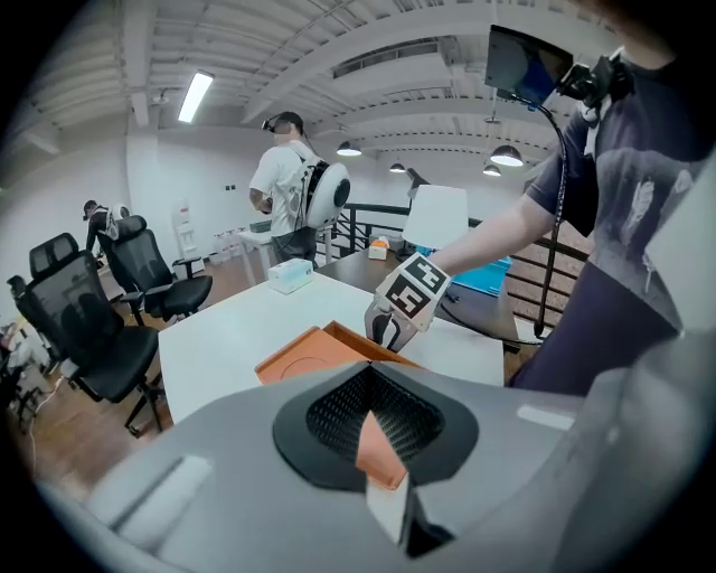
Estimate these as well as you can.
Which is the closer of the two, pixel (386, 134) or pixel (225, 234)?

Pixel (225, 234)

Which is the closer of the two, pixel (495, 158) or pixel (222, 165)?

Pixel (495, 158)

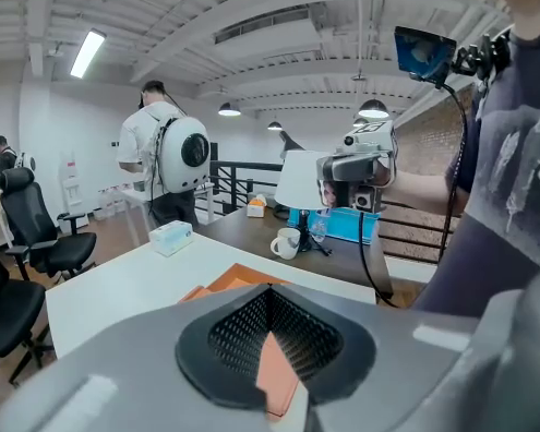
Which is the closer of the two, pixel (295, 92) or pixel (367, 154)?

Pixel (367, 154)

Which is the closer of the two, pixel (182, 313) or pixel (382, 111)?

Pixel (182, 313)

